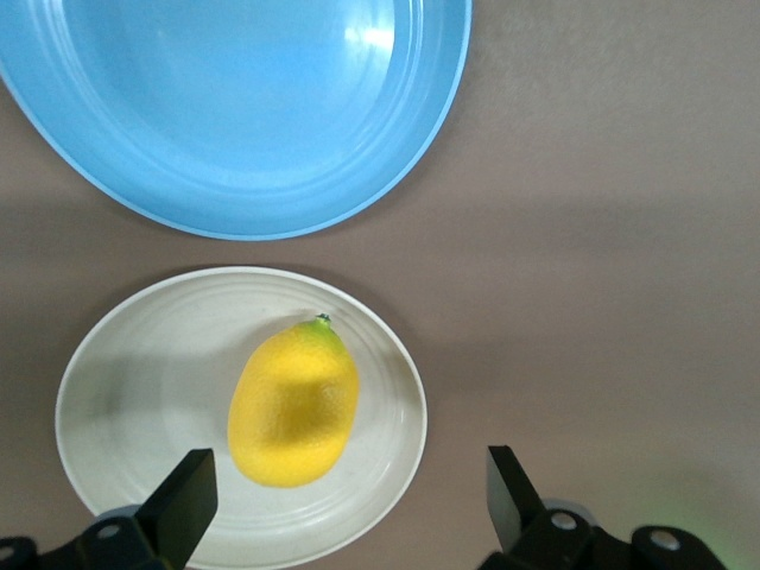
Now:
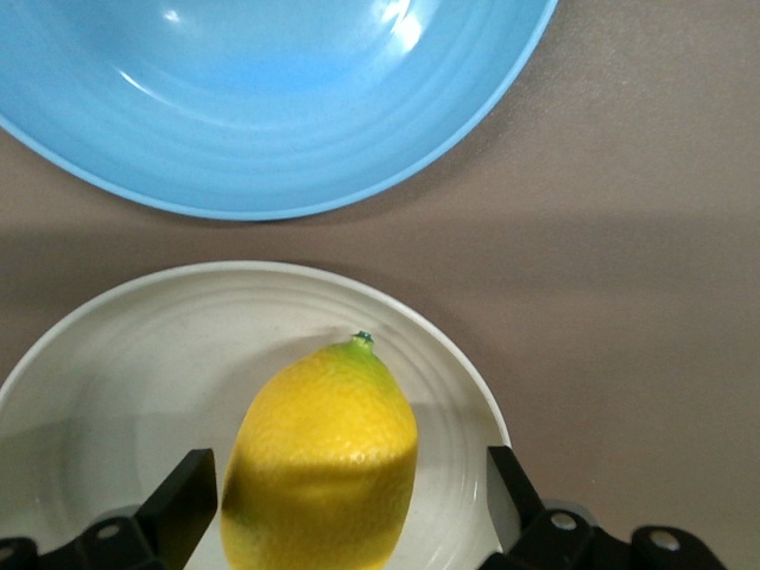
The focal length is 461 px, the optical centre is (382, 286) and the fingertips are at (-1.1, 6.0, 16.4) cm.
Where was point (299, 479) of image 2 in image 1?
[281, 407]
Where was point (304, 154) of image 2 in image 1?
[285, 193]
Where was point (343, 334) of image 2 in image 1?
[310, 314]
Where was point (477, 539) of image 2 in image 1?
[405, 450]
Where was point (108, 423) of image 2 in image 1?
[143, 373]
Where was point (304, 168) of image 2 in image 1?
[286, 204]
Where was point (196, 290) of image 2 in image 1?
[208, 284]
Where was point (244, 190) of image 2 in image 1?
[244, 219]
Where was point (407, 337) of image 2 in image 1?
[355, 317]
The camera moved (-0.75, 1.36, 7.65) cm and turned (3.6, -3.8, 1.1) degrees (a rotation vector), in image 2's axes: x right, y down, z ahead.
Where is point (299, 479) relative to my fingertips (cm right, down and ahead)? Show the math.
Same point in image 1: (281, 407)
Lens distortion: small
With the camera's turn undone = (281, 407) rotated by (-3.6, 3.8, -1.1) degrees = (314, 438)
Disparity in y = 438 - 479 = -41 px
Pixels from centre = 438 - 286 = 152 px
Depth = (focal length · move down - pixels from centre · move ahead) / disparity = (461 · 1.36 - 152 · 7.65) / (-41) = (626.96 - 1162.8) / (-41) = -535.84 / (-41) = 13.1 cm
Right of the camera = (x - centre x) · depth / focal length = (299 - 382) · 13.1 / 461 = -2.4 cm
Down from the camera = (y - centre y) · depth / focal length = (479 - 286) · 13.1 / 461 = 5.5 cm
From the fingertips = (right, down, depth) - fingertips = (-2.4, 5.5, 13.1) - (-1.1, 6.0, 16.4) = (-1.3, -0.5, -3.3) cm
If I closed now, would that point be between the fingertips? maybe
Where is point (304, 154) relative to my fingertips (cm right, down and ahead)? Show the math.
Same point in image 1: (285, 193)
Lens distortion: small
With the camera's turn undone = (285, 193) rotated by (-3.6, 3.8, -1.1) degrees = (316, 225)
Disparity in y = 225 - 154 = 71 px
Pixels from centre = 225 - 286 = -61 px
Depth = (focal length · move down - pixels from centre · move ahead) / disparity = (461 · 1.36 - (-61) · 7.65) / 71 = (626.96 - (-466.65)) / 71 = 1093.61 / 71 = 15.4 cm
Right of the camera = (x - centre x) · depth / focal length = (304 - 382) · 15.4 / 461 = -2.6 cm
Down from the camera = (y - centre y) · depth / focal length = (154 - 286) · 15.4 / 461 = -4.4 cm
From the fingertips = (right, down, depth) - fingertips = (-2.6, -4.4, 15.4) - (-1.1, 6.0, 16.4) = (-1.5, -10.4, -1.0) cm
If I closed now, would that point be between the fingertips? no
